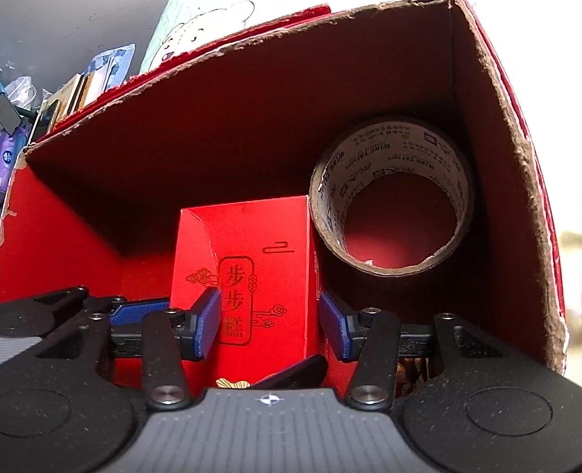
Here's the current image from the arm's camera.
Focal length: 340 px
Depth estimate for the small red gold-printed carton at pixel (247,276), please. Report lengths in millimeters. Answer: 167 mm.
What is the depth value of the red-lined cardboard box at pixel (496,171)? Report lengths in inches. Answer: 3.9 in.
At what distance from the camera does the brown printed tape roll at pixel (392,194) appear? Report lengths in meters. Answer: 0.207 m.
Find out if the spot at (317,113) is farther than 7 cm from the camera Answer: Yes.
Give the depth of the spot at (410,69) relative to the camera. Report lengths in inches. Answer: 5.1 in.
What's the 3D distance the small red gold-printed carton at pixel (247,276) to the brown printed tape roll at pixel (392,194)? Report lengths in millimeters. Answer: 104 mm.
